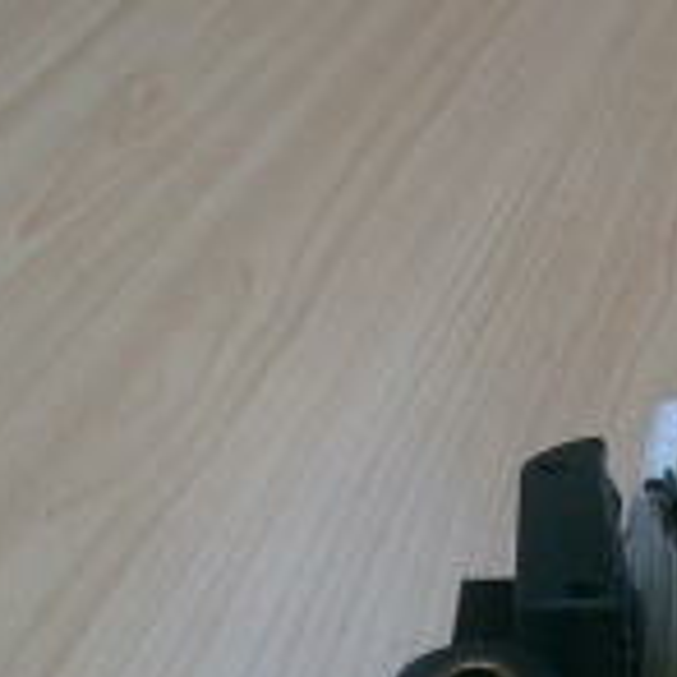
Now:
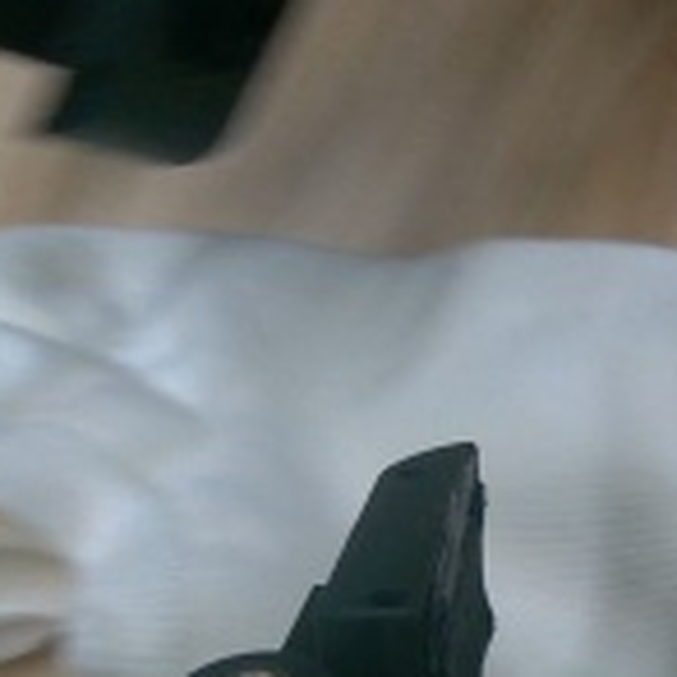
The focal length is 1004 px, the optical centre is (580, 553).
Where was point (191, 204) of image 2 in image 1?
out of view
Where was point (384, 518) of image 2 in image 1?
on the gripper
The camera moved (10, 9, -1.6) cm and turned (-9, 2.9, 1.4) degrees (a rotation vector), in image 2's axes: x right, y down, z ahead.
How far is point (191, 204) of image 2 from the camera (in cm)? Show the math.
Match in image 1: out of view, so can't triangulate
Depth ≈ 17.1 cm
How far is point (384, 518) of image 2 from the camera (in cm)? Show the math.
Match in image 1: it moves with the camera, so can't triangulate
Depth ≈ 9.2 cm
